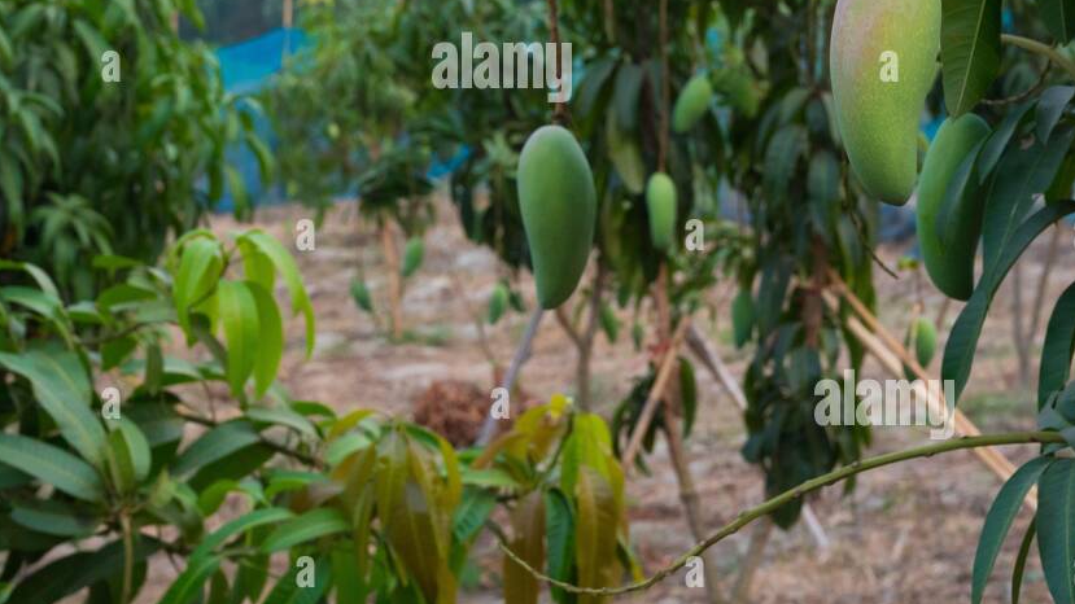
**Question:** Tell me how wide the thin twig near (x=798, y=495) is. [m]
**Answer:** Approx. 0.004 metres.

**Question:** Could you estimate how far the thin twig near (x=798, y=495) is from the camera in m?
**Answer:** Approx. 1.136 metres.

